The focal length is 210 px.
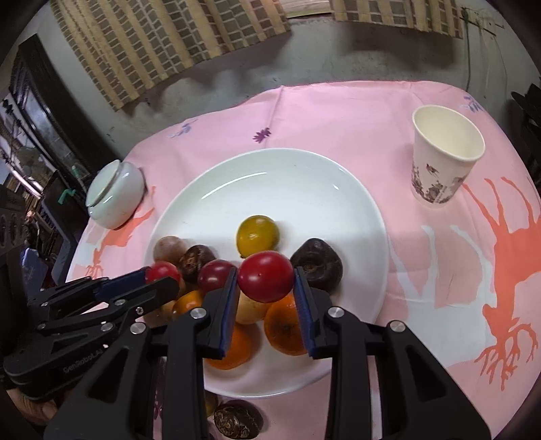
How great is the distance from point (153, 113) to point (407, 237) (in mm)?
1169

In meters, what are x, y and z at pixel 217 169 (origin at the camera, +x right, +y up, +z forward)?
(-0.066, 0.067, 0.255)

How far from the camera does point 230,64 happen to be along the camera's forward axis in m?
0.647

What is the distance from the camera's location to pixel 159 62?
590mm

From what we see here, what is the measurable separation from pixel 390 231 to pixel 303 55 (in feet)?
2.467

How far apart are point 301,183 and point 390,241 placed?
10.9 cm

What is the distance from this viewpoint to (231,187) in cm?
25.2

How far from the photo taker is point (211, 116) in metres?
0.398

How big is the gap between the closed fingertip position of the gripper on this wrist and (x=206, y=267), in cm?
6.8

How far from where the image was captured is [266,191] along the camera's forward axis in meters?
0.235

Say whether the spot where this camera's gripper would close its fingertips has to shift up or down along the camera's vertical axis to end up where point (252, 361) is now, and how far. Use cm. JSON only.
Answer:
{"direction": "down", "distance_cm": 8.2}

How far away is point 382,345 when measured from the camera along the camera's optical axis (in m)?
0.063

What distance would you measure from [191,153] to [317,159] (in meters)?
0.226

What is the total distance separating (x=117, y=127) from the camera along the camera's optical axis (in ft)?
3.039

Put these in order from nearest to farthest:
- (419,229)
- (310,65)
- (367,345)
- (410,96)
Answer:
(367,345), (419,229), (410,96), (310,65)

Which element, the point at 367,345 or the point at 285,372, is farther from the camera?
the point at 285,372

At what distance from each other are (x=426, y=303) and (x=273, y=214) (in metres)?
0.175

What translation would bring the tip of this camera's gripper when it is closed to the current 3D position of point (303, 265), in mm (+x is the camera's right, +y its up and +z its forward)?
(26, 2, 28)

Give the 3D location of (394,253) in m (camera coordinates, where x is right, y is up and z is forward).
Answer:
(0.113, -0.028, 0.160)

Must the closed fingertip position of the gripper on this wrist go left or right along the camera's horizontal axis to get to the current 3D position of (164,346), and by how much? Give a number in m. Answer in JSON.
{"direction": "left", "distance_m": 0.040}

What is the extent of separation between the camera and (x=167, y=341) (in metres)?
0.064

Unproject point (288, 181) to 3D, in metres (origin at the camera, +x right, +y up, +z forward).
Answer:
(0.023, 0.044, 0.226)

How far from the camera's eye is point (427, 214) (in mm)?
160

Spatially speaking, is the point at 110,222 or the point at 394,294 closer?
the point at 394,294

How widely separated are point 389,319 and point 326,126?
0.801 ft

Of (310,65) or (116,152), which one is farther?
(116,152)

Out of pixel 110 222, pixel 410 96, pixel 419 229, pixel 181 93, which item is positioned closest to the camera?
pixel 419 229
